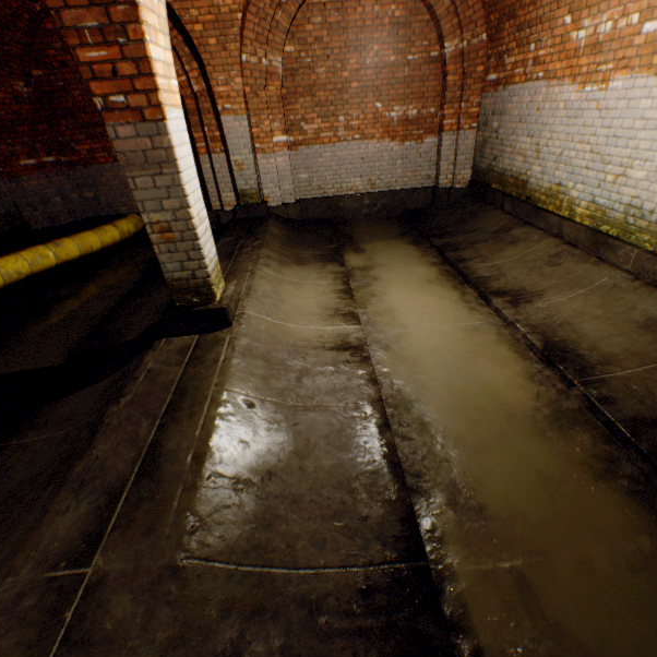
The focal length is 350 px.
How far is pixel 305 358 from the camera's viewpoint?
11.4 ft

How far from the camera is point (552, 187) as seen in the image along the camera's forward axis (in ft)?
16.7

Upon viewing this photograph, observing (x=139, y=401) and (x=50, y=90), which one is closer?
(x=139, y=401)

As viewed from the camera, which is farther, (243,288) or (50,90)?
(50,90)

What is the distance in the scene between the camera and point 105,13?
2.31 m

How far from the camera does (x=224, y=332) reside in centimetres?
348

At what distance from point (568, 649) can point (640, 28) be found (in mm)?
5338

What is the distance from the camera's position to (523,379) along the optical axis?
323 centimetres

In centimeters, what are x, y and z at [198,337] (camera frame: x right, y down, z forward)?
(-127, 9, 343)

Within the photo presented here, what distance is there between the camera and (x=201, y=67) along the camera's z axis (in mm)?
6280

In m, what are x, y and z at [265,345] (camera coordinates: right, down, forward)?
(-0.62, 0.17, 3.47)

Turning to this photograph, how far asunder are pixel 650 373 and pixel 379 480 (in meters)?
2.51

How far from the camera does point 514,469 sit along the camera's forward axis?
2456 millimetres

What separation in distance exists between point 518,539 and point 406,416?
1.14 m

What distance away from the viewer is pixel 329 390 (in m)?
3.10

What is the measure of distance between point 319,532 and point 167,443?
1137 mm

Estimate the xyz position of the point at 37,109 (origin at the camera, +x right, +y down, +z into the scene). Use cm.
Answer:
(-569, -427, 697)

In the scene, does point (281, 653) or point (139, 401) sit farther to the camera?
point (139, 401)

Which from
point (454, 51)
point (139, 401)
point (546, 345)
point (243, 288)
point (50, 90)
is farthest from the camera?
point (50, 90)

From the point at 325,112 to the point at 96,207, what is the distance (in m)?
5.57

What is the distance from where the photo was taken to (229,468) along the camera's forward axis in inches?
87.0

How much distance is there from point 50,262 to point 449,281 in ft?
21.8

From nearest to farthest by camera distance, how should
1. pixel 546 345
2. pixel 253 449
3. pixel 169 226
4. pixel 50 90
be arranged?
pixel 253 449
pixel 169 226
pixel 546 345
pixel 50 90
